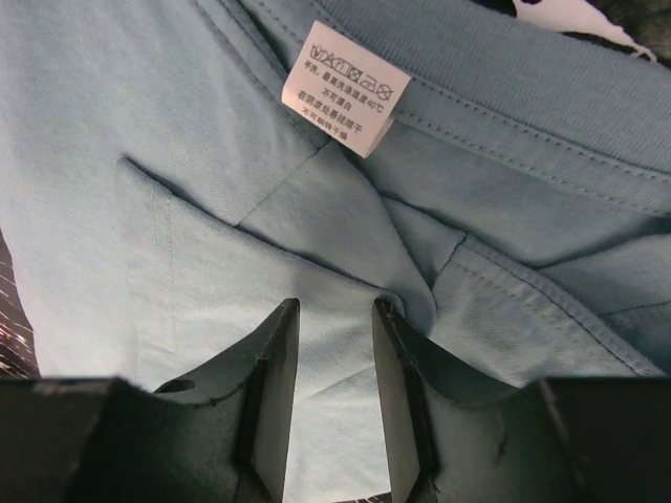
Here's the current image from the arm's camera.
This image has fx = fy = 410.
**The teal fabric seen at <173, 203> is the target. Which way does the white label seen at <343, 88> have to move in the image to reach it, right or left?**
left

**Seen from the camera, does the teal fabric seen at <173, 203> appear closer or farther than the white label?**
farther

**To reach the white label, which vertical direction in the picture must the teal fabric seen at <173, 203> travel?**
up

